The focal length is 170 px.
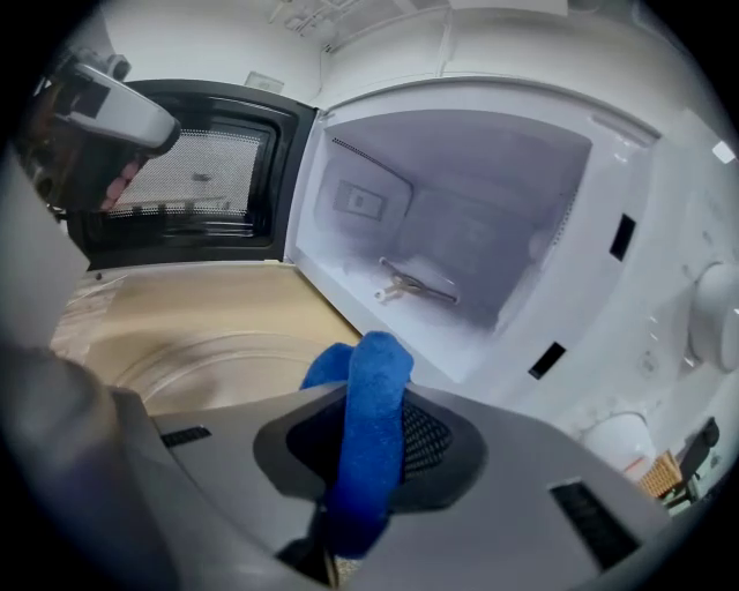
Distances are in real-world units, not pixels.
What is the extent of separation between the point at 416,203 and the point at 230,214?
37.4cm

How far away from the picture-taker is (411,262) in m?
0.40

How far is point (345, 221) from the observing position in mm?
322

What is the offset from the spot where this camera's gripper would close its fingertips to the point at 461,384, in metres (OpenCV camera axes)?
(0.072, 0.011, 0.005)

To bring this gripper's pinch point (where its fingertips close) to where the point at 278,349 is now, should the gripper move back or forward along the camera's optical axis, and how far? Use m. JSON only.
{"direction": "forward", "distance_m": 0.037}

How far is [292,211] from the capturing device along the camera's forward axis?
23.3 cm

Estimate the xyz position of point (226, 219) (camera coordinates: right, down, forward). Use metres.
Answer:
(-0.205, -0.110, 0.193)

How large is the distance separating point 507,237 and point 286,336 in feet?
1.23

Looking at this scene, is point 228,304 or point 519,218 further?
point 519,218

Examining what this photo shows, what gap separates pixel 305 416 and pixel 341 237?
1.003ft

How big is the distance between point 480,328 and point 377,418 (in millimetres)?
203

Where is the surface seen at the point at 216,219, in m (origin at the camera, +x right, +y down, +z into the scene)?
(-0.216, -0.108, 0.183)

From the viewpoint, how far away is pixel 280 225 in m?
0.23

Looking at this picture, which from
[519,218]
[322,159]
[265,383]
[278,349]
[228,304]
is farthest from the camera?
[519,218]

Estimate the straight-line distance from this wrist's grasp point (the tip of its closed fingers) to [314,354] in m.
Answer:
0.07

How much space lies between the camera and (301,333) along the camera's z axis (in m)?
0.17

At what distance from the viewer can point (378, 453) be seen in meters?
0.07

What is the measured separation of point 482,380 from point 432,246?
337 mm

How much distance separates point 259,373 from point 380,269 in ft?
0.79

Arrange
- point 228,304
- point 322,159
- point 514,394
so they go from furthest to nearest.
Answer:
1. point 322,159
2. point 228,304
3. point 514,394

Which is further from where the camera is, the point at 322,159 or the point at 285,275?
the point at 285,275

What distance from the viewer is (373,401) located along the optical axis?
8.1 centimetres

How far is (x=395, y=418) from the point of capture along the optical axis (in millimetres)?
79

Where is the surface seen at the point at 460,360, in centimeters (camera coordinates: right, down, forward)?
(7.6, 5.4, 13.7)

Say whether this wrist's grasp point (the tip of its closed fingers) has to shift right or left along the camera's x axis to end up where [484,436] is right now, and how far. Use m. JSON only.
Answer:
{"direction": "right", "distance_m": 0.046}

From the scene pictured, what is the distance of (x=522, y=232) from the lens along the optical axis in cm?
23.8
